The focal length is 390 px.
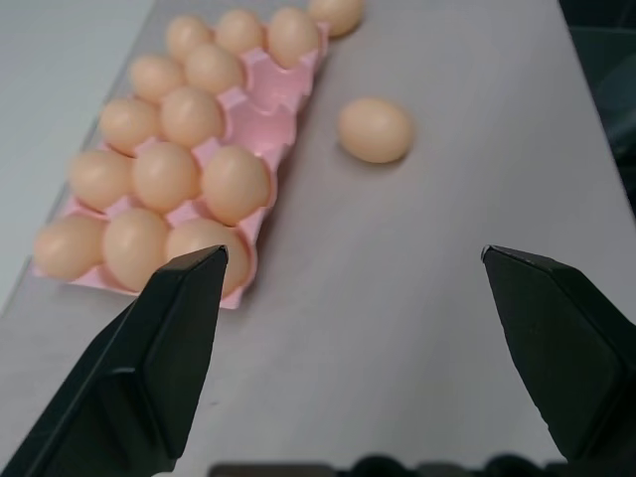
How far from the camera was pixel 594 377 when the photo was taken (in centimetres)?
6.4

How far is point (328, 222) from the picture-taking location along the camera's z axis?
0.24m

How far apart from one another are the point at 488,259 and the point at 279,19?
0.816ft

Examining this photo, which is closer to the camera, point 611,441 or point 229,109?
point 611,441

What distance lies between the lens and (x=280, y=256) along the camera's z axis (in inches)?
9.21

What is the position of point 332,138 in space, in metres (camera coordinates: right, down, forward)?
(0.010, -0.070, 0.270)

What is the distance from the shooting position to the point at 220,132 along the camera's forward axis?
0.25 metres

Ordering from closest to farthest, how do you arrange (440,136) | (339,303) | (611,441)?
(611,441) → (339,303) → (440,136)

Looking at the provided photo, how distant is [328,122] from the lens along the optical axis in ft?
0.91

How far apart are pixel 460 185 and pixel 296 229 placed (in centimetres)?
10.1

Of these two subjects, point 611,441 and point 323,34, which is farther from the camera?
point 323,34

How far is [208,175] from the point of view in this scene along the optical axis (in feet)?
0.72

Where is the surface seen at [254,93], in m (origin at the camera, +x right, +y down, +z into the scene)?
(-0.044, -0.104, 0.276)

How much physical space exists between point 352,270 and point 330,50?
0.20 meters

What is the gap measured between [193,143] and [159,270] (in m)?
0.19

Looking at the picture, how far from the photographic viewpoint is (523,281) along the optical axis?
0.282 ft

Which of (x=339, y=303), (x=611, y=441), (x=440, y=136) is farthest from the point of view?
(x=440, y=136)

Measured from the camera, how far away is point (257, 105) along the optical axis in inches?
10.28

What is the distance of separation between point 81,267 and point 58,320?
50 mm

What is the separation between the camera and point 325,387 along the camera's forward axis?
19.1 cm

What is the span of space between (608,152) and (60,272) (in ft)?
1.06

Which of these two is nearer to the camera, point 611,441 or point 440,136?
point 611,441

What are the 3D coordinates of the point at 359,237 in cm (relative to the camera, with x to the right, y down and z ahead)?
(2.4, -0.2, 22.8)
